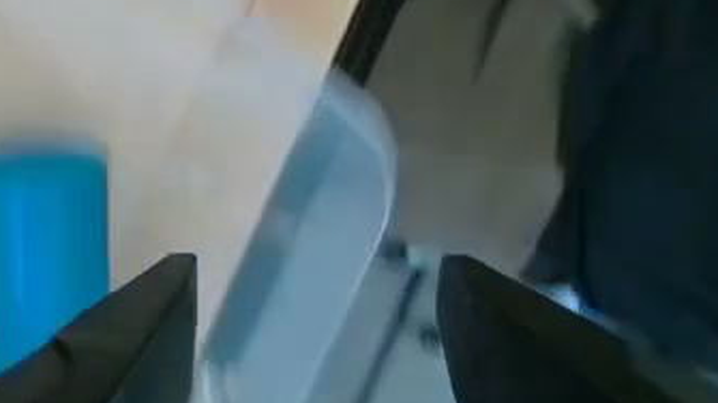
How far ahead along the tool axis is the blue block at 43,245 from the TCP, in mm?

71 mm ahead.

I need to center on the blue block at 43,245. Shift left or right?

Left, judging by the image.

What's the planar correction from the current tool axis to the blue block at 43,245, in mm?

You'd move 70 mm left and 27 mm down.

